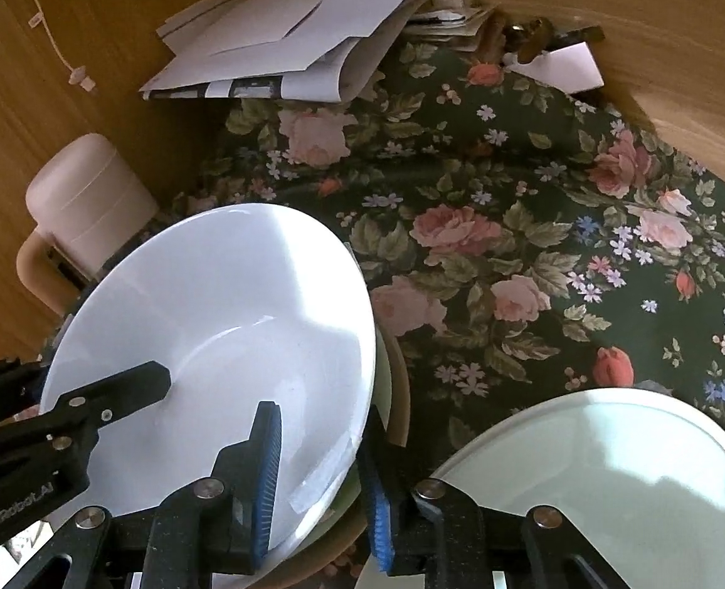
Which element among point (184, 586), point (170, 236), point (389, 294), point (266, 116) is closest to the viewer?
point (184, 586)

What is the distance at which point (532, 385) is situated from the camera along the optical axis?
0.591 feet

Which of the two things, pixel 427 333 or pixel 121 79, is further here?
pixel 121 79

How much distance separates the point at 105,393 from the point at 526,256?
0.237 m

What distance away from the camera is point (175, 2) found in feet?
0.875

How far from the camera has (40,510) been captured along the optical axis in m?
0.068

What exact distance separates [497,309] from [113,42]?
366mm

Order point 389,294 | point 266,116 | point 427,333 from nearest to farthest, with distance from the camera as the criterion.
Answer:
point 427,333 < point 389,294 < point 266,116

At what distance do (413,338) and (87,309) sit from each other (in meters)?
0.167

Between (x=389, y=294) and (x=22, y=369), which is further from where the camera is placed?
(x=389, y=294)

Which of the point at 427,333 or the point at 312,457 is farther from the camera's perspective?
the point at 427,333

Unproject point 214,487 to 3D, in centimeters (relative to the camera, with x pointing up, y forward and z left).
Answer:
(-4.2, 7.2, 3.1)

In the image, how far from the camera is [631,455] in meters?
0.126

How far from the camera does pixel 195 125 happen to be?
1.060 feet

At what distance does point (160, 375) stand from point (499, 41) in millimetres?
300

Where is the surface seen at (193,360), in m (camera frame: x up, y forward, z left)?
(-0.030, 0.164, 0.078)

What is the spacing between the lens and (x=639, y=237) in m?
0.214

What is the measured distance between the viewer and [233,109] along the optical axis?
0.863ft

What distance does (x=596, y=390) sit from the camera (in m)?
0.137

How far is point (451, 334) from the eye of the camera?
0.209m

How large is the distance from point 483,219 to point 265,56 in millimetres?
175

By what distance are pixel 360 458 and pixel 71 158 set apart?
25.6 cm

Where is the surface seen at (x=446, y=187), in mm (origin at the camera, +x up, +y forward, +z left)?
(80, 280, -64)
